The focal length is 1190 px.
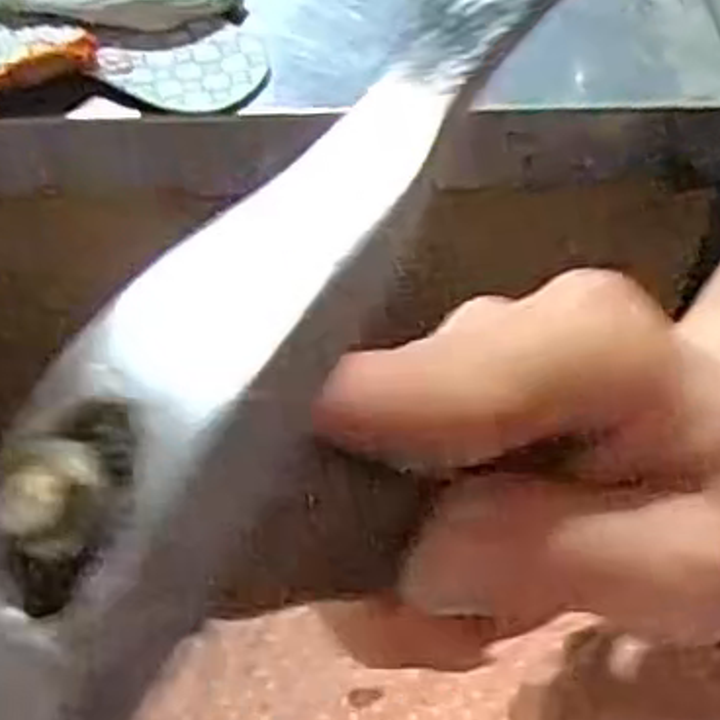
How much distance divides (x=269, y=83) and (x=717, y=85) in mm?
174

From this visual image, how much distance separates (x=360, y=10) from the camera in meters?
0.49

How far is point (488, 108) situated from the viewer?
458 millimetres

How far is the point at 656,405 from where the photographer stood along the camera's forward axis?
0.675 feet

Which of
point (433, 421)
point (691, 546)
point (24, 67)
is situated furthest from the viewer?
point (24, 67)

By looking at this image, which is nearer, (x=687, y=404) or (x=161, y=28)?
(x=687, y=404)

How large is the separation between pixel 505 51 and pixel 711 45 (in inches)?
3.42

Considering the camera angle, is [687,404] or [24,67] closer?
[687,404]

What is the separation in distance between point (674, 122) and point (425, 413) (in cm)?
33.7

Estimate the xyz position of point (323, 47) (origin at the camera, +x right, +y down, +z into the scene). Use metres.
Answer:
(-0.014, -0.125, 0.472)

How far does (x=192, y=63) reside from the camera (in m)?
0.45

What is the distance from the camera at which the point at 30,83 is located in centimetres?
43.1

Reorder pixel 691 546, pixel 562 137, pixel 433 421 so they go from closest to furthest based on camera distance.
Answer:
pixel 433 421 → pixel 691 546 → pixel 562 137

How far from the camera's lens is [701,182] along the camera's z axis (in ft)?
1.63

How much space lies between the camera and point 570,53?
0.47 metres

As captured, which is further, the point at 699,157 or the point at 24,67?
the point at 699,157

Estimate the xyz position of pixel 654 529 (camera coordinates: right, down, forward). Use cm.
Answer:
(4.9, 2.8, 20.2)

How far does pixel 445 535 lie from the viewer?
18.0cm

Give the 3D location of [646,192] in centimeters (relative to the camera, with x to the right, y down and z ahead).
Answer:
(11.9, -7.0, 49.9)

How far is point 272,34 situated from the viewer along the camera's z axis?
472mm

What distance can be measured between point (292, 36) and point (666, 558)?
0.33 m

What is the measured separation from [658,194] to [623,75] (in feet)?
0.19
